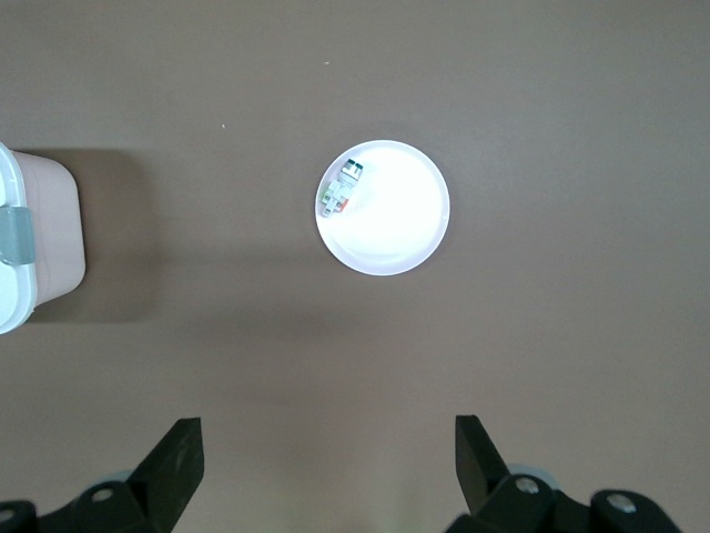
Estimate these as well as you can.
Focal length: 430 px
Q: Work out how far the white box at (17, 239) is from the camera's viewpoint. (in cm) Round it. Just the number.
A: 48
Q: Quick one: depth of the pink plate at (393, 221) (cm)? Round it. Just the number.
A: 61
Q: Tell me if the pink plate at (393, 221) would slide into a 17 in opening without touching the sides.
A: Yep
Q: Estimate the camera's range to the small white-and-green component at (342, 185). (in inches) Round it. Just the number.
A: 23
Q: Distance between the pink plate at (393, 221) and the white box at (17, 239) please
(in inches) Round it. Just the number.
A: 18
